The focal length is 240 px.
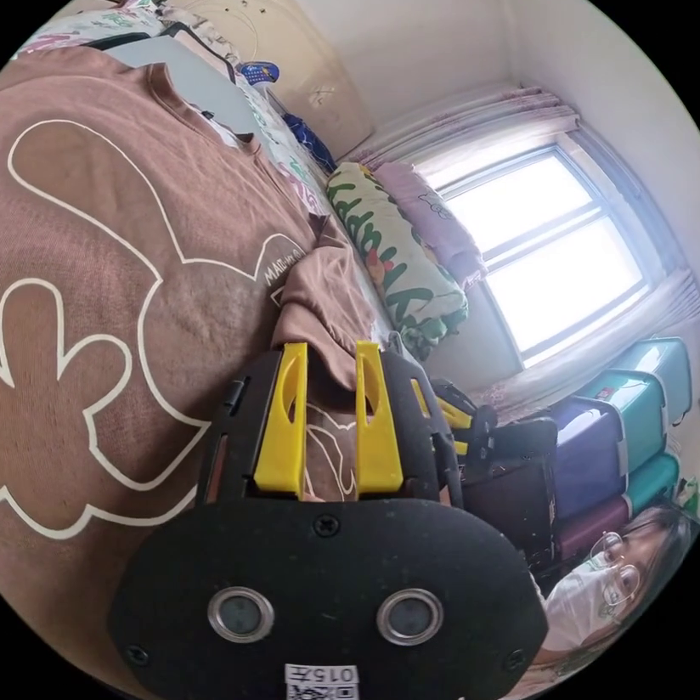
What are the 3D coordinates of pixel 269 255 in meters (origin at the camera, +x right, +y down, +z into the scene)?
(-0.137, -0.162, 0.373)

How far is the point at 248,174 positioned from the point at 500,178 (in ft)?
9.897

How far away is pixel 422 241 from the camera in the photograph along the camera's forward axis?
1.344 metres

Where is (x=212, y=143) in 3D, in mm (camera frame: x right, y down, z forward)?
(-277, -422, 321)

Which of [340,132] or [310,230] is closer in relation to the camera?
[310,230]

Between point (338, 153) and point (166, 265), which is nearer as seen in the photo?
point (166, 265)

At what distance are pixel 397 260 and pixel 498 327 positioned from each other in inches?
48.59

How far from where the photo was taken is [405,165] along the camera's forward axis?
1.560 metres

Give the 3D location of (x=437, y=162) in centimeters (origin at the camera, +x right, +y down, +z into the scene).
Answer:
(92.2, -186.9, 186.0)

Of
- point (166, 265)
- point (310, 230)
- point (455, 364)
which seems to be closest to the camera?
point (166, 265)

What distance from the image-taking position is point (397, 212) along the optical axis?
1.378m

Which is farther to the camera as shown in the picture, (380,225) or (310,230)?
(380,225)

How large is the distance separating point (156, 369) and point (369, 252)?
4.476 feet

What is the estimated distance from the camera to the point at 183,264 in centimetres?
21.1

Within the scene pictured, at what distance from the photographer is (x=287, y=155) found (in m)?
0.922

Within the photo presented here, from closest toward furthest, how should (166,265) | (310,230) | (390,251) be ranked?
1. (166,265)
2. (310,230)
3. (390,251)

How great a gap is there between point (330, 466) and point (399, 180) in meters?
1.907

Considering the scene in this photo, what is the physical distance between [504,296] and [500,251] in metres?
0.470

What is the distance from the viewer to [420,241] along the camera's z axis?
1318 mm

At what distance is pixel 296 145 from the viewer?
4.338 feet

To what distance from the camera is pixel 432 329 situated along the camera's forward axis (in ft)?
4.567

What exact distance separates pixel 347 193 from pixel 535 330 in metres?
2.082

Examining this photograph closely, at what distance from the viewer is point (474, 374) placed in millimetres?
1897
